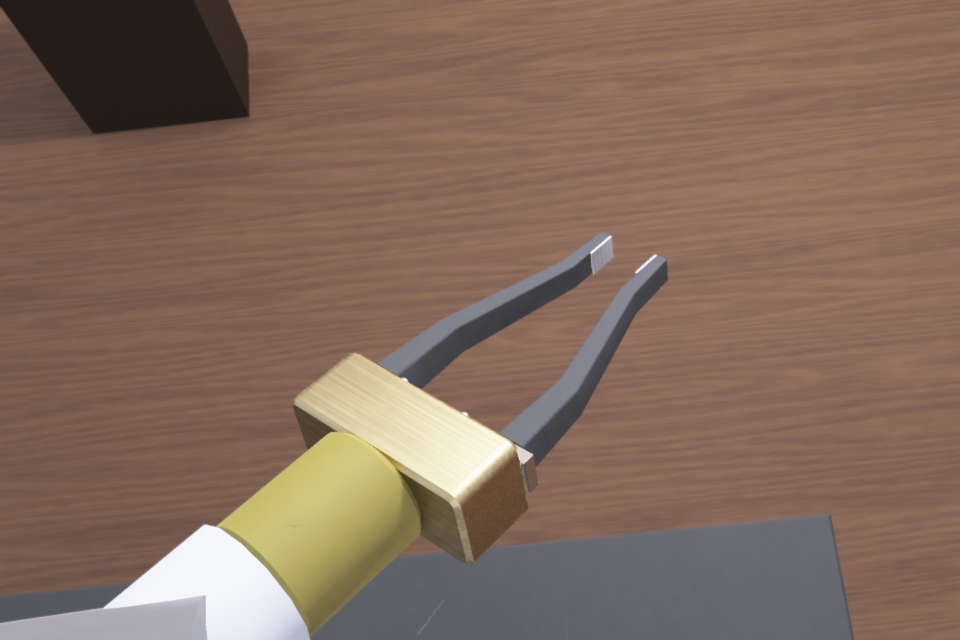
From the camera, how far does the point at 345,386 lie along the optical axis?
50.7cm

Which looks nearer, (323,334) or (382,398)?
(382,398)

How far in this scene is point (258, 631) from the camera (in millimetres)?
430

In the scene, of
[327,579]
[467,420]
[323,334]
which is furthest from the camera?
[323,334]

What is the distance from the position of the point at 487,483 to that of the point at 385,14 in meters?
1.52

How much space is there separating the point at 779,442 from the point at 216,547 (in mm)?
1270

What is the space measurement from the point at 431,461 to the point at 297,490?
5.1cm

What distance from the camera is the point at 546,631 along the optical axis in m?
0.76

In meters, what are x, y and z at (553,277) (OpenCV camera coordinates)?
(0.033, -0.019, 0.562)

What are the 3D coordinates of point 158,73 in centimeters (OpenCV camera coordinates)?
(-44.0, -33.7, 171.0)

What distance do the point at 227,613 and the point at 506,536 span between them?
1.19 m

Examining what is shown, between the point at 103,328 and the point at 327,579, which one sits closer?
the point at 327,579

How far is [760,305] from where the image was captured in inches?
66.23

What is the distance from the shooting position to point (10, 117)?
6.130 feet

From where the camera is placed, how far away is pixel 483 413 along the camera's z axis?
1656 millimetres

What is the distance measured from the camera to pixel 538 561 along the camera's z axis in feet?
2.54

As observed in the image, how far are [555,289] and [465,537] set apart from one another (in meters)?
0.14

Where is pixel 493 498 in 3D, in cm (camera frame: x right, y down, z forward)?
(0.5, 6.7, 47.1)

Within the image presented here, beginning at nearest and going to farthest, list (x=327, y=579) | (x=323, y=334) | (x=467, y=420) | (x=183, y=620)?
(x=183, y=620) < (x=327, y=579) < (x=467, y=420) < (x=323, y=334)

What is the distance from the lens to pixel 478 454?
469 millimetres

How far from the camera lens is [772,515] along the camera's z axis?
1.58 metres

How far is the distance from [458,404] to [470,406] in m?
0.02
